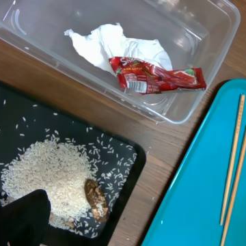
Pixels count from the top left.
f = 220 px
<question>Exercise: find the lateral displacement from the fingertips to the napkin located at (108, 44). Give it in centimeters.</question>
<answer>Left: 6.9 cm</answer>
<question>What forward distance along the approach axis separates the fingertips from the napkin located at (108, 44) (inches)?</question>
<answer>10.4 in</answer>
